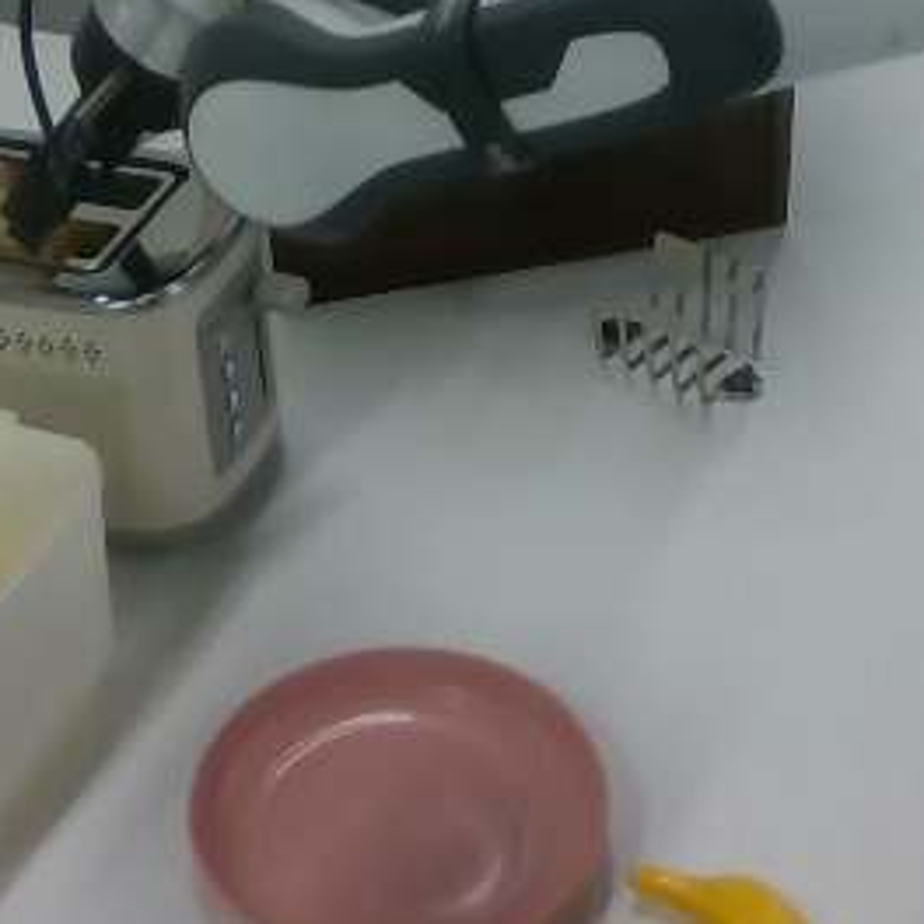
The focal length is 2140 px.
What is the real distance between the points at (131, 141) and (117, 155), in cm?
1.0
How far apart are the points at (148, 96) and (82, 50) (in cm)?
4.2
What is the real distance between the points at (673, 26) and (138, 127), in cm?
35.5
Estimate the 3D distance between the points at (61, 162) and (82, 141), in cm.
1.8
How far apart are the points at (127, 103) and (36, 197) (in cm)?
6.9
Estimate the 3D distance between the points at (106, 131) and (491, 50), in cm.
30.6
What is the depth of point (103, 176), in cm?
105.3
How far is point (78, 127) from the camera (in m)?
1.026
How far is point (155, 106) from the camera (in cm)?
99.8
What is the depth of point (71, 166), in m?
1.014
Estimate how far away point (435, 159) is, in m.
0.797
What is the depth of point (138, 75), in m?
0.985
